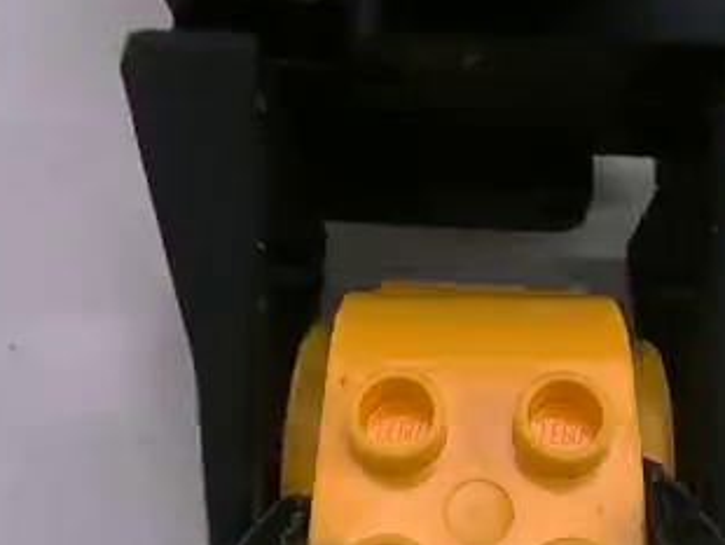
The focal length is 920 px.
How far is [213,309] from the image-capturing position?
0.124 m

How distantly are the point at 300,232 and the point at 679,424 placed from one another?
6.7 cm

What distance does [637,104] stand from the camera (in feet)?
0.449

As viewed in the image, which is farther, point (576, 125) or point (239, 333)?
point (576, 125)

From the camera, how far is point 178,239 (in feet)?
0.409

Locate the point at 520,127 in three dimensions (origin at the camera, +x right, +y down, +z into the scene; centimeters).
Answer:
(2.7, -2.5, 15.4)

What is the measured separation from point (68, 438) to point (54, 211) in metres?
0.055

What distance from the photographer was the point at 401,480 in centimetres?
9.2

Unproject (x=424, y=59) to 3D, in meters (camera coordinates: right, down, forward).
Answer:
(0.009, -0.031, 0.132)

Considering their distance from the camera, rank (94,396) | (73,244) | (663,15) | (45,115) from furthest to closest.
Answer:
(45,115) → (73,244) → (94,396) → (663,15)

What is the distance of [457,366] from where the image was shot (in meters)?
0.097

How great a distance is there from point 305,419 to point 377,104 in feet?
0.199

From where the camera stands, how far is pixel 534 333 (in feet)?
0.328

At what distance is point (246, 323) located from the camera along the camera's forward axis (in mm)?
124

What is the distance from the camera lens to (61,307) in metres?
0.186

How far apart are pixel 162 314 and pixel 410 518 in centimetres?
10.4

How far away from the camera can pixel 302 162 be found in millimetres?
156

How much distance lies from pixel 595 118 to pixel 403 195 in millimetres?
44

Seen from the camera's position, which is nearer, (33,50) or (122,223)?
(122,223)

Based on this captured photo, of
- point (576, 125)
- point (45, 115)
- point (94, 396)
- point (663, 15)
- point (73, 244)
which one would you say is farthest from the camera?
point (45, 115)

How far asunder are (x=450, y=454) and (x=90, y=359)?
0.104m

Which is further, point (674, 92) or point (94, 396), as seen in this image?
point (94, 396)

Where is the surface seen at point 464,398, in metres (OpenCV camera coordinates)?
(0.011, 0.013, 0.096)
